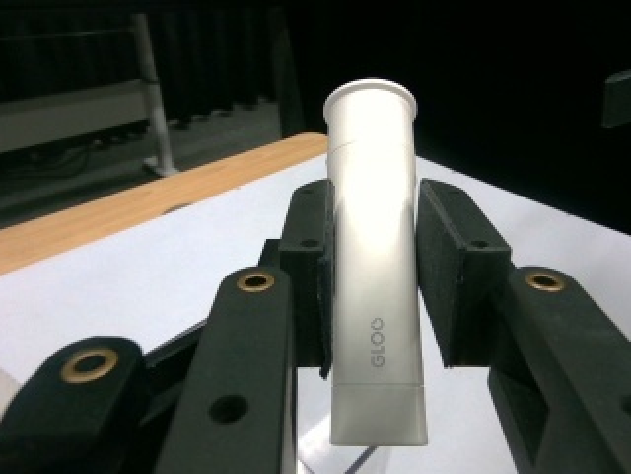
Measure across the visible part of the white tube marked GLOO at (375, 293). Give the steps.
Physical size ≈ 8.4 cm
Edge pixels: (370, 79), (379, 444)
Apparent size = √((379 − 370)² + (444 − 79)²) = 365 px
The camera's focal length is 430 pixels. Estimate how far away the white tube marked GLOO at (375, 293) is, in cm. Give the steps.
Depth = focal length × physical size / apparent size = 430 × 8.4 / 365 = 9.9 cm
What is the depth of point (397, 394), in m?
0.086
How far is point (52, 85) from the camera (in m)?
1.719
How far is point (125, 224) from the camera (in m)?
0.389
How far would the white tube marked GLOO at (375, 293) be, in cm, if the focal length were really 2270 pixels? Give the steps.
Depth = focal length × physical size / apparent size = 2270 × 8.4 / 365 = 52.2 cm
